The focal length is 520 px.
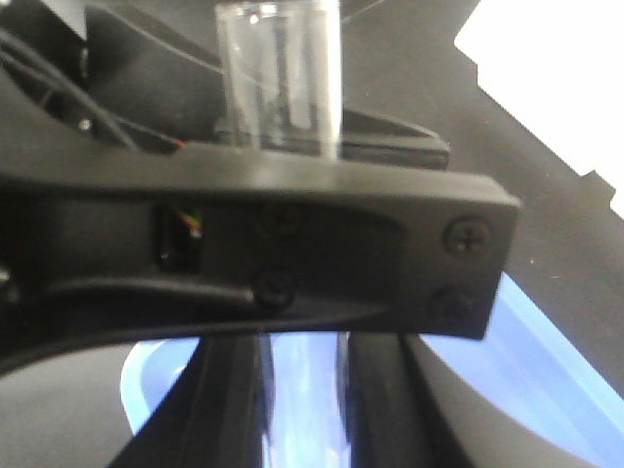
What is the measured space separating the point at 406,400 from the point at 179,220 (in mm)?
46

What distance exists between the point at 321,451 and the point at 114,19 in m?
0.10

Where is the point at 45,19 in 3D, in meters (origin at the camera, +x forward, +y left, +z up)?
(0.123, 0.062, 0.050)

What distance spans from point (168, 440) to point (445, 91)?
457 mm

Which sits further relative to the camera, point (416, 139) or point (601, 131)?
point (601, 131)

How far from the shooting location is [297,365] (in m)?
0.11

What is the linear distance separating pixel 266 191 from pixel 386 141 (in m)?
0.06

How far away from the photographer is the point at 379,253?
0.218ft

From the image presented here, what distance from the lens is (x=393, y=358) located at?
92 millimetres

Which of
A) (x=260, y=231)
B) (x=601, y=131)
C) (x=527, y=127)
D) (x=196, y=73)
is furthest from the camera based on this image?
(x=527, y=127)

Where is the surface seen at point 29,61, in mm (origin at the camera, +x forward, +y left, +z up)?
(109, 59, 36)

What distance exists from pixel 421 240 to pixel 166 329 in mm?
35

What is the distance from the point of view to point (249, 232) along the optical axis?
65mm

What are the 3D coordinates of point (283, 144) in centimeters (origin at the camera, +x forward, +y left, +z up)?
(9.1, 0.5, 1.5)

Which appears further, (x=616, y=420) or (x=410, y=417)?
(x=616, y=420)

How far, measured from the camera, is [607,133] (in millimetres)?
355

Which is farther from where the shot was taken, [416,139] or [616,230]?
[616,230]

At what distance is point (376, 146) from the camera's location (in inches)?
4.43

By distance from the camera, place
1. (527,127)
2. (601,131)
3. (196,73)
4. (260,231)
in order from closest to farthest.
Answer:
(260,231)
(196,73)
(601,131)
(527,127)

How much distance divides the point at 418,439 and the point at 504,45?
40.7cm

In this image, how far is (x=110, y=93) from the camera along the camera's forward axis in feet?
0.43

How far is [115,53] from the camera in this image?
0.13m

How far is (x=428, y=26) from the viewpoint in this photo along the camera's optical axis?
524 mm
